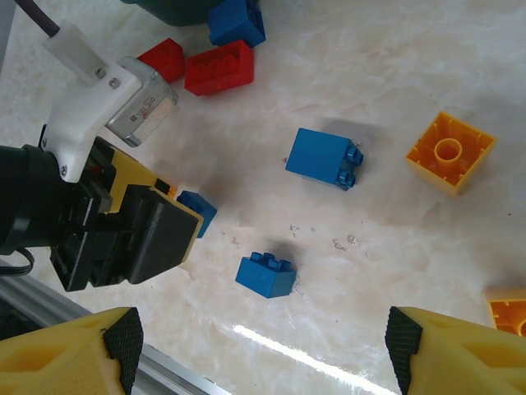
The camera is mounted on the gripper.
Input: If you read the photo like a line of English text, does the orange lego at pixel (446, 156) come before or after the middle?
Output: After
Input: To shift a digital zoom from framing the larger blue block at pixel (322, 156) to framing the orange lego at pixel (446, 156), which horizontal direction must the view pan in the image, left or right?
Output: Right
